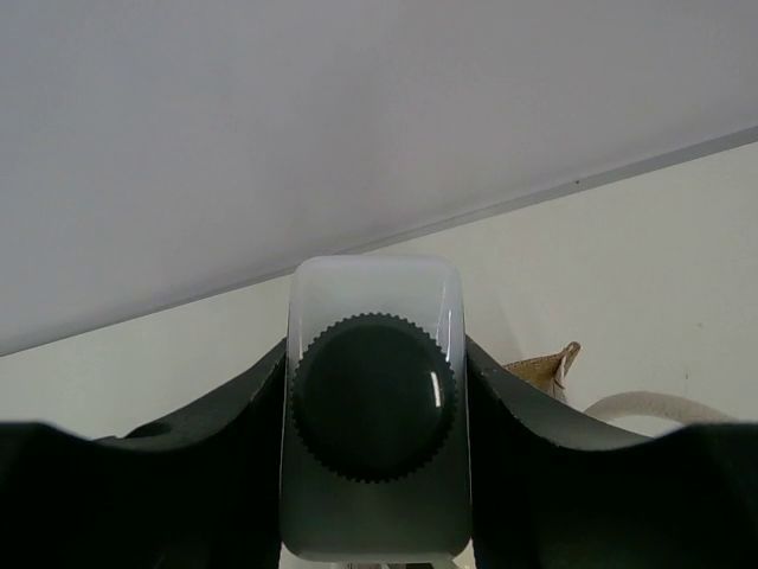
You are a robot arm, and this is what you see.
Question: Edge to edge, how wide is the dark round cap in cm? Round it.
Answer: 3 cm.

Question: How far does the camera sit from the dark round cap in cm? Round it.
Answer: 10 cm.

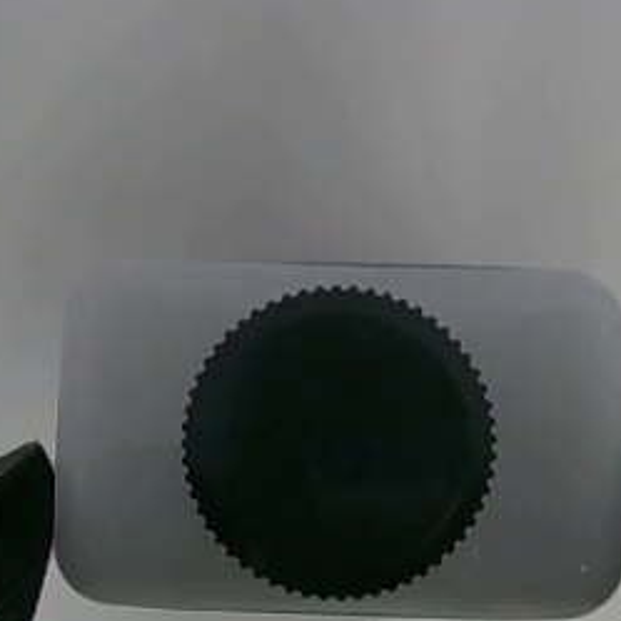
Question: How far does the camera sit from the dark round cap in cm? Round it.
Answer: 11 cm.

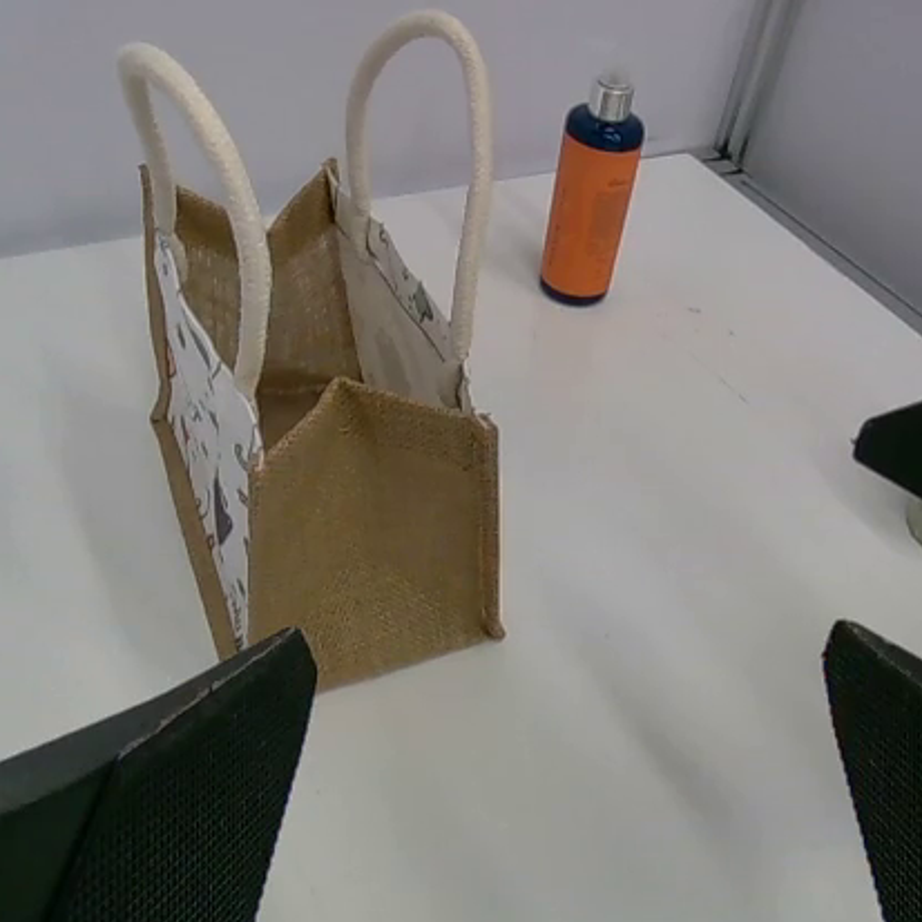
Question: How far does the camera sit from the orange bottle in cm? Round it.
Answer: 59 cm.

